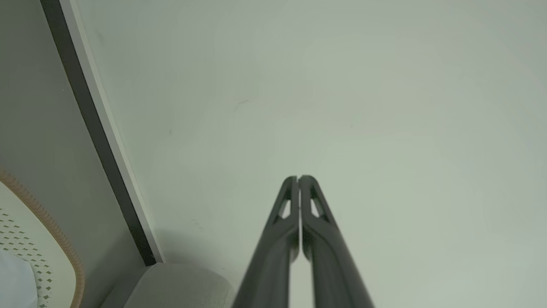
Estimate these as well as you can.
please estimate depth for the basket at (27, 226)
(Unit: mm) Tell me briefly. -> From the viewpoint of this photo, the basket at (27, 226) is 373 millimetres away.
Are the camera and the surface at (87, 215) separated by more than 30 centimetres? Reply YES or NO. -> YES
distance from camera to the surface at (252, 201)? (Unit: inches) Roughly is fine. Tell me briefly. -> From the lens, the surface at (252, 201) is about 28 inches away.
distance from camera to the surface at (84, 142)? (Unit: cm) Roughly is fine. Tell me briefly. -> The camera sees the surface at (84, 142) at a depth of 63 centimetres.
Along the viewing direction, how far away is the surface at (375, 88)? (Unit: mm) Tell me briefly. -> In camera coordinates, the surface at (375, 88) has a depth of 538 millimetres.
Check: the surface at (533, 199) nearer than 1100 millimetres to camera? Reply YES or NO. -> YES
